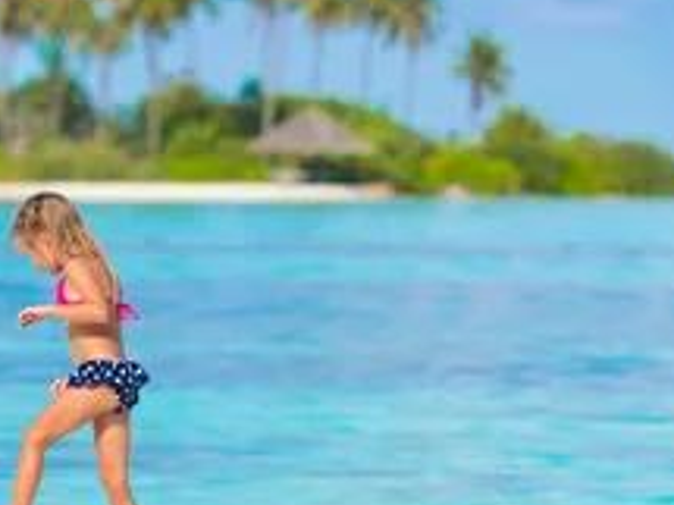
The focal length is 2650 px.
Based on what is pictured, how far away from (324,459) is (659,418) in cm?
466

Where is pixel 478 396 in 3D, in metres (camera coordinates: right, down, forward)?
(1.44, 1.47, 26.96)

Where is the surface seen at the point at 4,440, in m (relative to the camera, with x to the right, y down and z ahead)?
(-2.80, 1.59, 22.45)

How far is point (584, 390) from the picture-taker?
90.8 ft

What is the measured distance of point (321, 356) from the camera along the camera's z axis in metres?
32.8

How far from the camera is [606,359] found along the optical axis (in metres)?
32.3

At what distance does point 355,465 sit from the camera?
67.7ft

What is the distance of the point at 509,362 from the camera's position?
3168 centimetres

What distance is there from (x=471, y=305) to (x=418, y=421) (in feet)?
66.7

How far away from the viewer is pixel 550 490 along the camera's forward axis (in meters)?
18.9

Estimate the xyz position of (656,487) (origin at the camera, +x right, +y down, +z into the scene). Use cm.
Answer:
(231, 170, 1902)

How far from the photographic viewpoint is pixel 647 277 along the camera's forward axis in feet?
188

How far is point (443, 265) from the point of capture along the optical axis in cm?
6214

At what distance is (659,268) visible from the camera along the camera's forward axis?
6299cm
